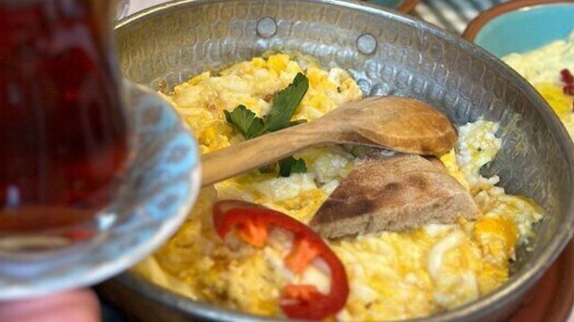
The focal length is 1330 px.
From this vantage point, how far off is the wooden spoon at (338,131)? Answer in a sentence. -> It's 46.3 cm away.
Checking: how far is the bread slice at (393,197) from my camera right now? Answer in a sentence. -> It's 45.0 cm away.
